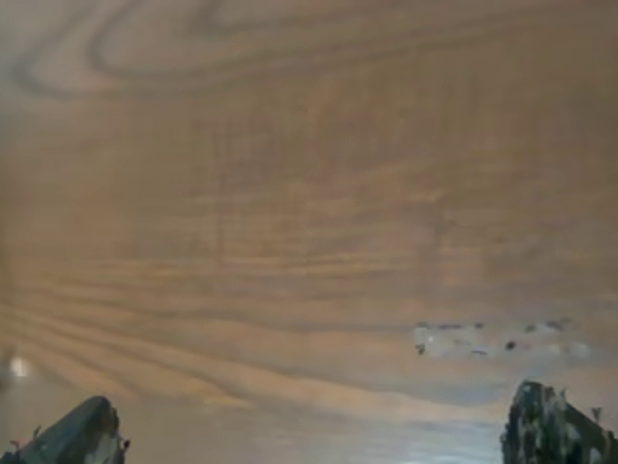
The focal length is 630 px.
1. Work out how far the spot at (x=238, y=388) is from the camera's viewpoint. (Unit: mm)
It's roughly 378 mm from the lens.
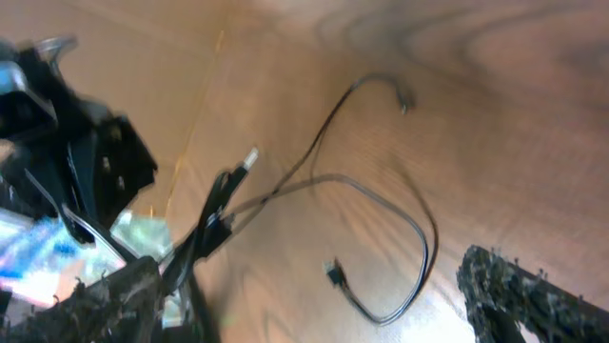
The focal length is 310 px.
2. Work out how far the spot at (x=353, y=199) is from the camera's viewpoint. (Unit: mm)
It's roughly 406 mm from the lens.
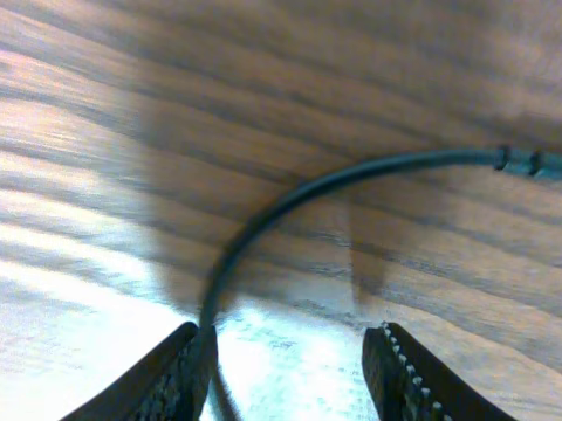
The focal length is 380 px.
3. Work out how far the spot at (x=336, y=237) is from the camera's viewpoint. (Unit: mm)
It's roughly 102 mm from the lens.
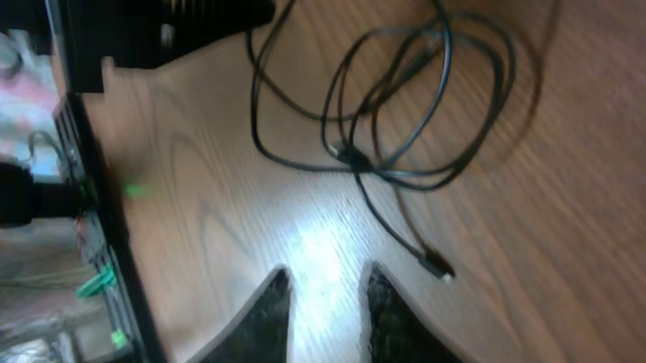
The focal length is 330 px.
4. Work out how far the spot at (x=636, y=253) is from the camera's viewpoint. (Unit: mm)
It's roughly 203 mm from the lens.
